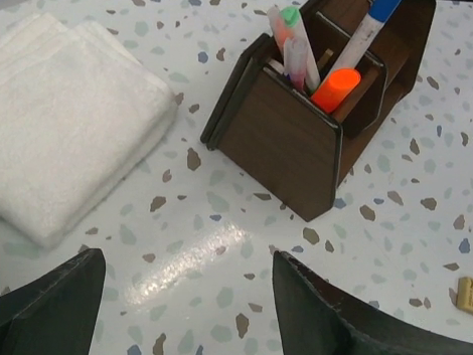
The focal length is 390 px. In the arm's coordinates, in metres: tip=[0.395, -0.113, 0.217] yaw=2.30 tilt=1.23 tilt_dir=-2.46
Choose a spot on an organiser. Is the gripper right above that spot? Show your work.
Organiser: pixel (299, 150)
Going straight down, the gripper lands at: (163, 311)
Offset right in the image ≈ 0.100 m
Offset up in the image ≈ 0.118 m
Image right, in the arm's axes = (cos(yaw), sin(yaw)) = (cos(2.30), sin(2.30)) = (-0.666, 0.746)
Image up, in the arm's axes = (-sin(yaw), cos(yaw)) = (-0.746, -0.666)
Move = offset right * image right + offset up * image up = 0.100 * (-0.666, 0.746) + 0.118 * (-0.746, -0.666) = (-0.155, -0.004) m
New position = tip + move = (0.395, -0.113) + (-0.155, -0.004) = (0.240, -0.117) m
Length of the move = sqrt((-0.155)^2 + (-0.004)^2) = 0.155 m
Lined up (within 0.02 m)? 0.155 >= 0.02, so no
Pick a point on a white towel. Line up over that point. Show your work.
White towel: pixel (39, 125)
Going straight down, the gripper lands at: (163, 311)
Offset right in the image ≈ -0.117 m
Offset up in the image ≈ 0.153 m
Image right, in the arm's axes = (cos(yaw), sin(yaw)) = (cos(2.30), sin(2.30)) = (-0.666, 0.746)
Image up, in the arm's axes = (-sin(yaw), cos(yaw)) = (-0.746, -0.666)
Move = offset right * image right + offset up * image up = -0.117 * (-0.666, 0.746) + 0.153 * (-0.746, -0.666) = (-0.036, -0.189) m
New position = tip + move = (0.395, -0.113) + (-0.036, -0.189) = (0.359, -0.302) m
Length of the move = sqrt((-0.036)^2 + (-0.189)^2) = 0.192 m
Lined up already (within 0.02 m)? 0.192 >= 0.02, so no
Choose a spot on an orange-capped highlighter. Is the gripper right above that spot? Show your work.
Orange-capped highlighter: pixel (341, 81)
Going straight down, the gripper lands at: (163, 311)
Offset right in the image ≈ 0.109 m
Offset up in the image ≈ 0.139 m
Image right, in the arm's axes = (cos(yaw), sin(yaw)) = (cos(2.30), sin(2.30)) = (-0.666, 0.746)
Image up, in the arm's axes = (-sin(yaw), cos(yaw)) = (-0.746, -0.666)
Move = offset right * image right + offset up * image up = 0.109 * (-0.666, 0.746) + 0.139 * (-0.746, -0.666) = (-0.176, -0.011) m
New position = tip + move = (0.395, -0.113) + (-0.176, -0.011) = (0.219, -0.124) m
Length of the move = sqrt((-0.176)^2 + (-0.011)^2) = 0.176 m
Lined up (within 0.02 m)? 0.176 >= 0.02, so no
